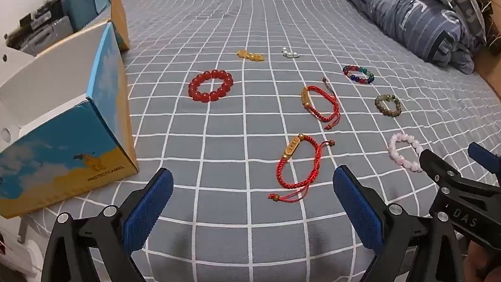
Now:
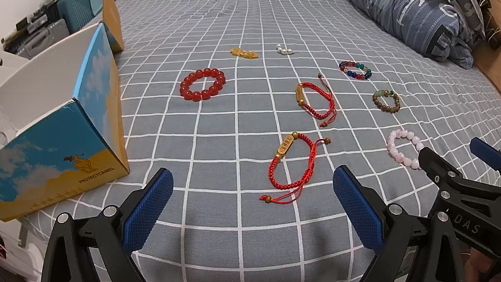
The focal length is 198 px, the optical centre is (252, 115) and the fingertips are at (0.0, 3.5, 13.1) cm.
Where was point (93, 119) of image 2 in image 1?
[106, 118]
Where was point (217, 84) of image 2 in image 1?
[225, 85]
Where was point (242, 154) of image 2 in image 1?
[251, 154]
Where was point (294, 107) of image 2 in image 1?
[300, 110]
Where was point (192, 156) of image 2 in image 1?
[202, 156]
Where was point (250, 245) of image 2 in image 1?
[259, 242]
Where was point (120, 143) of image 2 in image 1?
[129, 141]
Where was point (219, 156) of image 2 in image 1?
[228, 156]
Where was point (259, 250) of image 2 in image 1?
[268, 246]
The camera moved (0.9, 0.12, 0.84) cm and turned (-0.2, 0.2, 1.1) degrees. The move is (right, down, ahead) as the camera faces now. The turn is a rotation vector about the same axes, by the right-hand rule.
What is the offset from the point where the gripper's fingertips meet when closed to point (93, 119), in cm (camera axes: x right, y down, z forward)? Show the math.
Match in image 1: (106, 118)
Lens distortion: too large to triangulate
Estimated depth ≈ 13.4 cm
Right of the camera ≈ -14.2 cm
Down from the camera ≈ 0.3 cm
Offset = (right, down, depth) - fingertips = (-14.2, 0.3, 13.4) - (0.0, 3.5, 13.1) = (-14.2, -3.2, 0.3) cm
Between the fingers? no
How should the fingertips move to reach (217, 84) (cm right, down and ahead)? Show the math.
Match in image 1: (225, 85)
Lens distortion: small
Corrected for the turn = (225, 85) rotated by (0.2, -0.2, -1.1) degrees = (224, 85)
Parallax in x = 224 - 217 = 7 px, too small to triangulate
Estimated depth ≈ 28.7 cm
Right of the camera ≈ -5.2 cm
Down from the camera ≈ -4.7 cm
Offset = (right, down, depth) - fingertips = (-5.2, -4.7, 28.7) - (0.0, 3.5, 13.1) = (-5.2, -8.2, 15.6) cm
Between the fingers? no
